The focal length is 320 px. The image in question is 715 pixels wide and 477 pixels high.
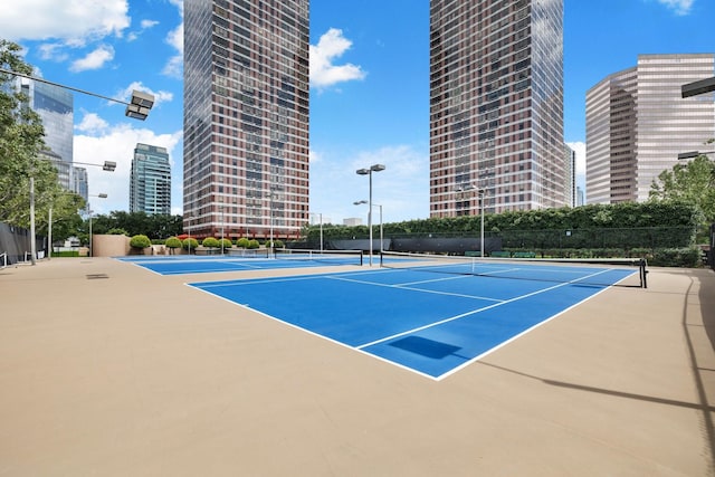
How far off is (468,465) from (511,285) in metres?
13.4

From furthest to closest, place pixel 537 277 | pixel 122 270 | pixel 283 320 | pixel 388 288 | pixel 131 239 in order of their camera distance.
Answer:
pixel 131 239
pixel 122 270
pixel 537 277
pixel 388 288
pixel 283 320

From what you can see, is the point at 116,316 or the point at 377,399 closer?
the point at 377,399

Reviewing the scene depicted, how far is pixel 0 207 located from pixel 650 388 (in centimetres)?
4354

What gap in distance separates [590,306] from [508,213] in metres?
36.0

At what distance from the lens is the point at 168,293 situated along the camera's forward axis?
11961mm

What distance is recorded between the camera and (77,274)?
63.6 feet

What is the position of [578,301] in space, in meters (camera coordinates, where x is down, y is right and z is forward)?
(2.08, 7.32, 10.74)

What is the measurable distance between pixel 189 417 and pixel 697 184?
183ft

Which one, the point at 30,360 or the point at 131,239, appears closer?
the point at 30,360

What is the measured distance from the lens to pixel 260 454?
282 cm

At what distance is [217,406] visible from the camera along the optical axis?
12.1 ft

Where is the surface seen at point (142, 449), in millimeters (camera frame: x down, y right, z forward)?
(1872, -1906, 2871)

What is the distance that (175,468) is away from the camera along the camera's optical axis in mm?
2619

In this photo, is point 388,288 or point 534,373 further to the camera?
point 388,288

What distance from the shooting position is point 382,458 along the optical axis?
2768 mm

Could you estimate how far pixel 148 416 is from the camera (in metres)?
3.47

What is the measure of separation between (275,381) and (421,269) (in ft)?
63.7

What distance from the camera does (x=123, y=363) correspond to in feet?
16.4

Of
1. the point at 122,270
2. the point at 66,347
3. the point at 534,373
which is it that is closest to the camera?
the point at 534,373

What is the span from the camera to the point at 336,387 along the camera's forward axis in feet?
13.8

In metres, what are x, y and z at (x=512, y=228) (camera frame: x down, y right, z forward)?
(-1.30, 19.99, 41.84)

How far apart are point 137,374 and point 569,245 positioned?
41.7m
